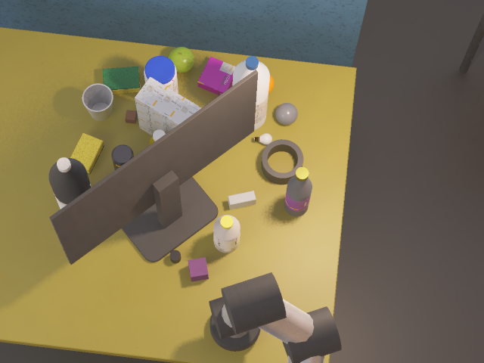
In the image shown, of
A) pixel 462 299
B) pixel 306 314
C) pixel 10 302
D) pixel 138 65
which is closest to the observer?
pixel 306 314

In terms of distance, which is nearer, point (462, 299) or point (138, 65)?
point (138, 65)

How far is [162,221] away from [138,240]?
83mm

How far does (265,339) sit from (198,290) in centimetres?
19.9

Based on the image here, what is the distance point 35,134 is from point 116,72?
259 millimetres

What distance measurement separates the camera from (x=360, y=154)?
3722 mm

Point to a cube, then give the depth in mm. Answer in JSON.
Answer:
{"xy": [131, 116], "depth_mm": 2963}

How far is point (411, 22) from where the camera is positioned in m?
3.89

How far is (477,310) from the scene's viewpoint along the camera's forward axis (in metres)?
3.56

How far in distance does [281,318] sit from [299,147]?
0.78 metres

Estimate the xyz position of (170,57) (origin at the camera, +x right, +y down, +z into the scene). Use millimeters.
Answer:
(-183, -318, 2996)

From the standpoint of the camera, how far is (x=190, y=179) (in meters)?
2.92

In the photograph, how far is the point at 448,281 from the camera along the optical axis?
3584 mm

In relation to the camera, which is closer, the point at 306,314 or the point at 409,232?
the point at 306,314

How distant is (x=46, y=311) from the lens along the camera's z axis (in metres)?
2.81

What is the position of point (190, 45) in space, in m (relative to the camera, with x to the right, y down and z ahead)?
(-0.150, -0.400, 3.453)

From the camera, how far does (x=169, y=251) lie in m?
2.86

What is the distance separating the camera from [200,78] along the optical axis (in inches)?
118.12

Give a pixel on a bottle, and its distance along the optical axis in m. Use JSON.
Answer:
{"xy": [226, 234], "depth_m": 2.760}
